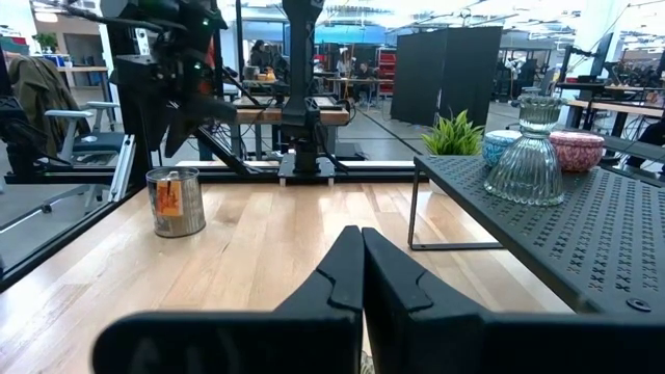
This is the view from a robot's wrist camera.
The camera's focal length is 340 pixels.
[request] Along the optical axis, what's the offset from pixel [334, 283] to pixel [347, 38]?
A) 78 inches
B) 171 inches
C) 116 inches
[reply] B) 171 inches
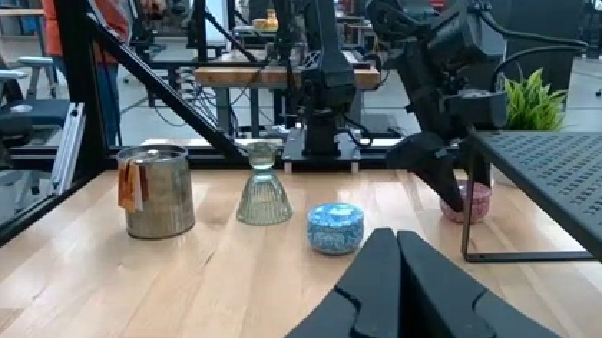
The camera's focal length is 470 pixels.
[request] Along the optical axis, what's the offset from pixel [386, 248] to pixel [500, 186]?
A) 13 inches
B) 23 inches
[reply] B) 23 inches
